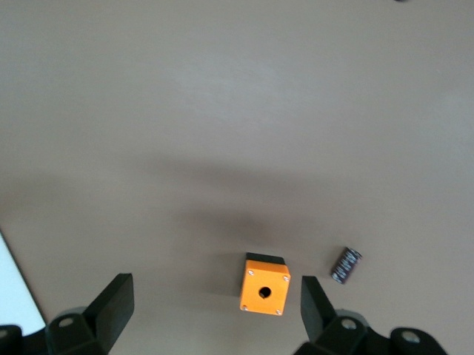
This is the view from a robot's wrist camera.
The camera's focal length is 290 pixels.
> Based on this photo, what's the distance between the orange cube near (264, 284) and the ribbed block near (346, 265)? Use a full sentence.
The actual distance between the orange cube near (264, 284) and the ribbed block near (346, 265) is close to 155 mm.
